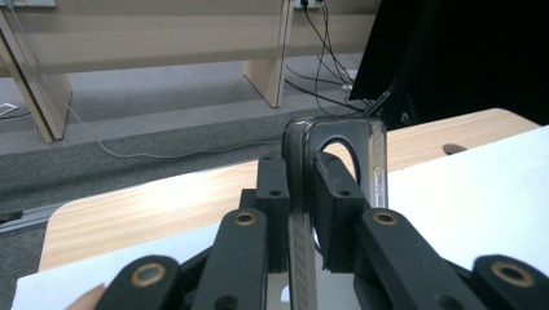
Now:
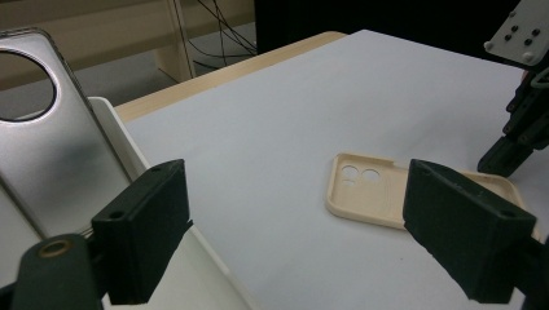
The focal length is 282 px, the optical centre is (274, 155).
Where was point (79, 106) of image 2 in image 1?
hidden
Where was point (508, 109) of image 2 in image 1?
out of view
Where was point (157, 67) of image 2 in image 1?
[242, 73]
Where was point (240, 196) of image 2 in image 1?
out of view
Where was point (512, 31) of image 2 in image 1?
out of view
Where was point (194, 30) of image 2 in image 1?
[296, 50]
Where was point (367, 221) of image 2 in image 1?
out of view
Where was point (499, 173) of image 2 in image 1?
out of view
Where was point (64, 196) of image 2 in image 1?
out of view
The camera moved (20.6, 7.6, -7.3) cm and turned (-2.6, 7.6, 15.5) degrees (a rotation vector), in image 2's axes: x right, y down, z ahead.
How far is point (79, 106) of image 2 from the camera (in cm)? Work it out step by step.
Match in image 1: hidden, so can't triangulate
Estimated depth ~ 22.7 cm
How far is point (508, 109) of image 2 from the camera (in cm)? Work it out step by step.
Match in image 1: out of view, so can't triangulate
Estimated depth ~ 27.0 cm
